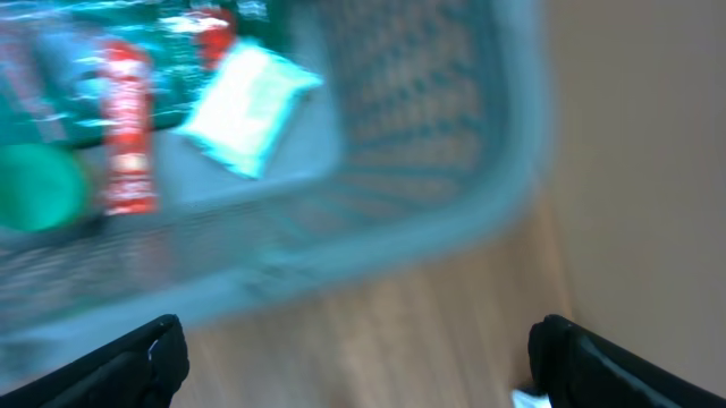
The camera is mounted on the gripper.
Looking at this photo, what's the depth of point (58,379)? I need it in inches. Roughly 2.4 inches from the viewpoint.
What's nearer the camera in this picture, point (376,30) or point (660,53)? Point (376,30), by the look of it.
which one closer to camera, point (389,70) or point (528,73)? The nearer one is point (528,73).
For point (681,36) and point (650,202), which is farther from the camera? Looks like point (650,202).
Give me the direct distance from point (660,53) to point (681,36). I need it in inches. My estimate is 0.9 inches.
what is distance between point (528,73) and point (376,30)
I need it in inches. Estimated: 6.0 inches.
